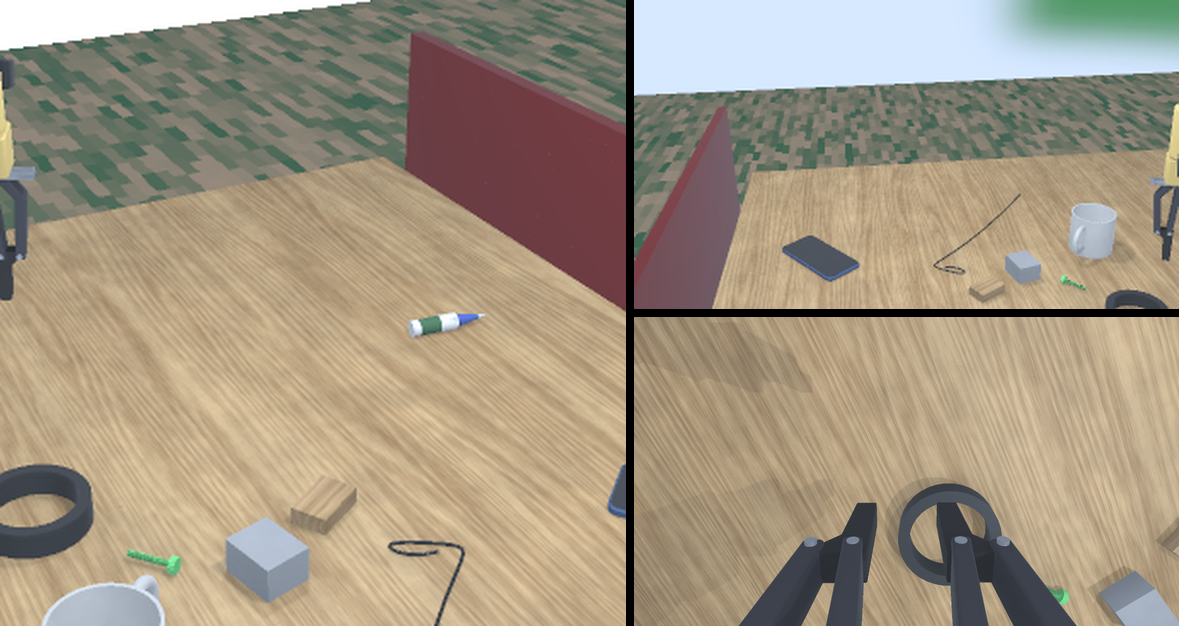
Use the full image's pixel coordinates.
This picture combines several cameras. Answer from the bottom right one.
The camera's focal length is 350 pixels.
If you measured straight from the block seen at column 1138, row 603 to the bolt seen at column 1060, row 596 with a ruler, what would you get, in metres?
0.068
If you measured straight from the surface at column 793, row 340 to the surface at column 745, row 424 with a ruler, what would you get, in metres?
0.090
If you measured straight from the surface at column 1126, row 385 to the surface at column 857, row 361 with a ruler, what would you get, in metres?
0.240
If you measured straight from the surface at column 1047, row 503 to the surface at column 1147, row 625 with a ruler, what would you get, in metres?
0.152
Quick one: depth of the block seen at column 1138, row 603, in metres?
0.333
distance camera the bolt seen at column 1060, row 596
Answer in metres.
0.358
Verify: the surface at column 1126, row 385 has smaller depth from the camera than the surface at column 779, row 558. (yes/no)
yes
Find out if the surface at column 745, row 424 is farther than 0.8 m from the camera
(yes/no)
no
